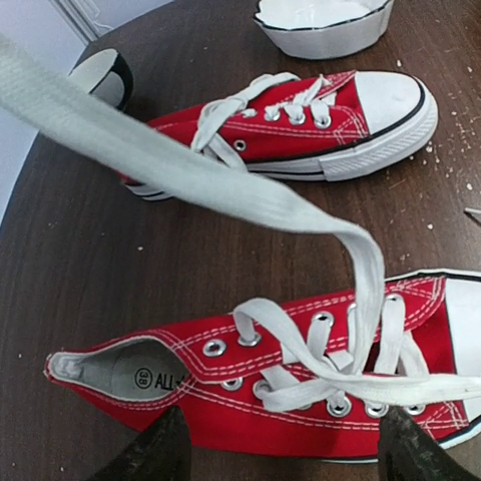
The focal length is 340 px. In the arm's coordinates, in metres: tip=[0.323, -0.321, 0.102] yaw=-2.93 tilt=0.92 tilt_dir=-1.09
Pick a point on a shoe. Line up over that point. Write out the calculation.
Shoe: pixel (342, 125)
Going straight down, the gripper lands at: (315, 419)
Error right in the picture ≈ 0.021 m
Error up in the picture ≈ 0.157 m
Picture right, in the arm's axes = (cos(yaw), sin(yaw)) = (cos(-2.93), sin(-2.93)) = (-0.978, -0.210)
Picture up, in the arm's axes = (-sin(yaw), cos(yaw)) = (0.210, -0.978)
Move = error right × picture right + error up × picture up = 0.021 × (-0.978, -0.210) + 0.157 × (0.210, -0.978) = (0.012, -0.158) m
Target = tip + move = (0.323, -0.321) + (0.012, -0.158) = (0.335, -0.479) m
Distance to move = √(0.012² + (-0.158)²) = 0.158 m
Lined up before the move (within 0.02 m)? 0.158 ≥ 0.02, so no
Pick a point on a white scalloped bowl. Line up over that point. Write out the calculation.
White scalloped bowl: pixel (308, 29)
Going straight down, the gripper lands at: (315, 419)
Error right in the picture ≈ 0.007 m (measured parallel to the ground, though from here the point appears left of the landing spot)
Error up in the picture ≈ 0.282 m
Picture right, in the arm's axes = (cos(yaw), sin(yaw)) = (cos(-2.93), sin(-2.93)) = (-0.978, -0.210)
Picture up, in the arm's axes = (-sin(yaw), cos(yaw)) = (0.210, -0.978)
Move = error right × picture right + error up × picture up = 0.007 × (-0.978, -0.210) + 0.282 × (0.210, -0.978) = (0.052, -0.277) m
Target = tip + move = (0.323, -0.321) + (0.052, -0.277) = (0.375, -0.598) m
Distance to move = √(0.052² + (-0.277)²) = 0.282 m
Lined up before the move (within 0.02 m)? 0.282 ≥ 0.02, so no
